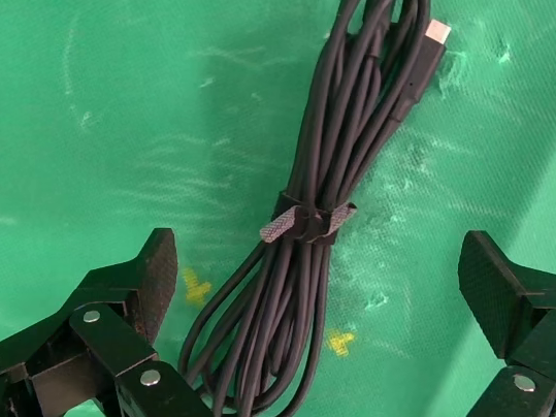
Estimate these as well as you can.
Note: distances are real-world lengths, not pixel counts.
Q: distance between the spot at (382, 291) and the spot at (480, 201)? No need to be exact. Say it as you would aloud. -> Five centimetres
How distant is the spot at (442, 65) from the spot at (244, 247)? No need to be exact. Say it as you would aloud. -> Ten centimetres
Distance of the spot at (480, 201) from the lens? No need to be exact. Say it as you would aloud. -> Seventeen centimetres
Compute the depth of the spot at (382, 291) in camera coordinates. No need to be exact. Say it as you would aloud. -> Eighteen centimetres
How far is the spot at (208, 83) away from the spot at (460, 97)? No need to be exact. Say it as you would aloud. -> Nine centimetres
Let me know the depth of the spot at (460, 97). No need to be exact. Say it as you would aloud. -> Sixteen centimetres
